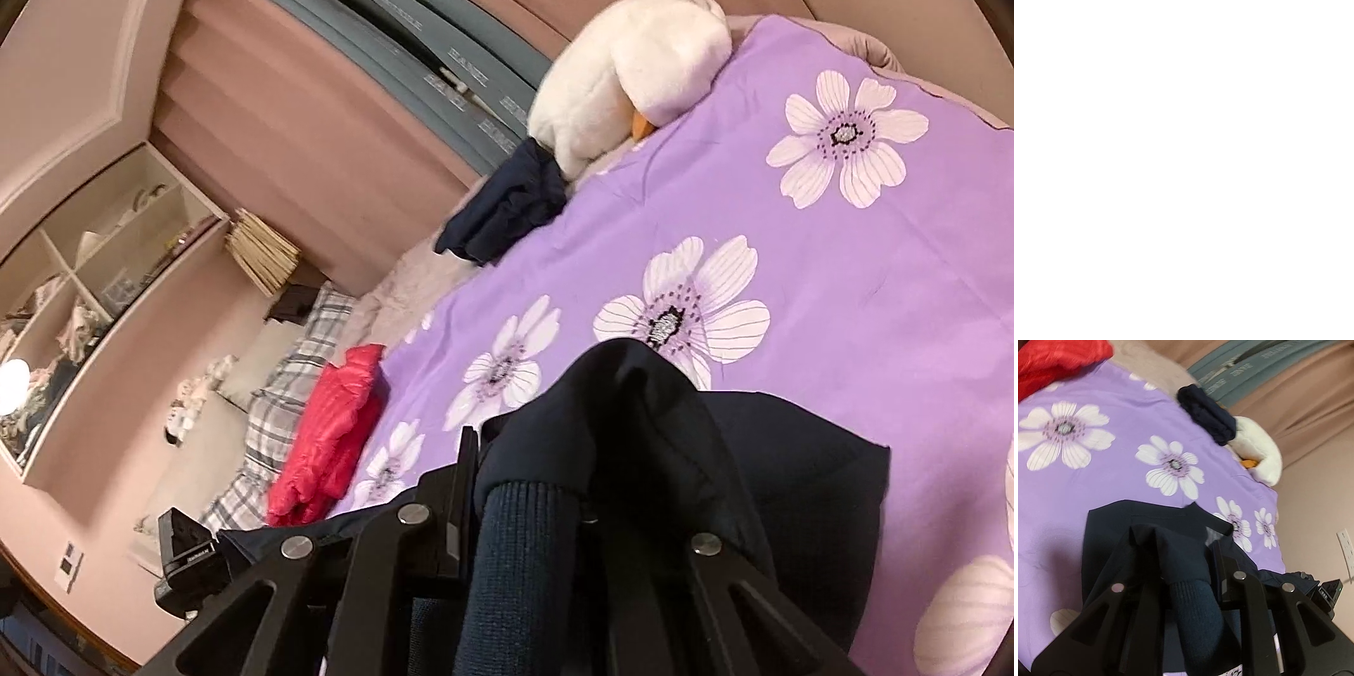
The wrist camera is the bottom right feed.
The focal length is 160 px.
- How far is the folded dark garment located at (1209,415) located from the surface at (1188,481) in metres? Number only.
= 0.303
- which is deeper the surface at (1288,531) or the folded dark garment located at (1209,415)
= surface at (1288,531)
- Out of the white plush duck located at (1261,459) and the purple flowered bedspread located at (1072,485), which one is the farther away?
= white plush duck
